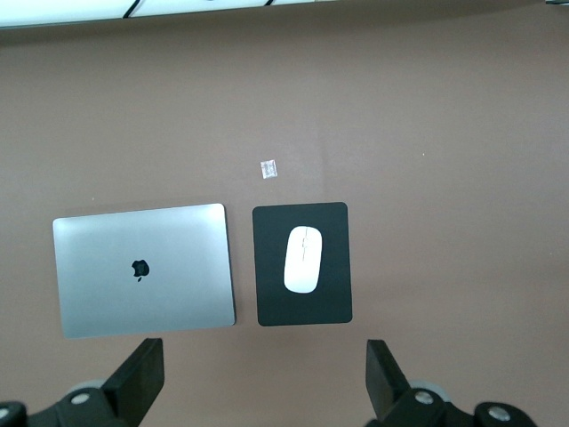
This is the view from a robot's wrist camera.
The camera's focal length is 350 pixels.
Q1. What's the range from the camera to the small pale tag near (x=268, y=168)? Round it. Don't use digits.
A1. Fifty-nine centimetres.

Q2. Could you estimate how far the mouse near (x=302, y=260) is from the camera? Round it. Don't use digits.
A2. Fifty-seven centimetres.

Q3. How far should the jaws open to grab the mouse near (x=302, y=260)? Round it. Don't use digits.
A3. Six centimetres.

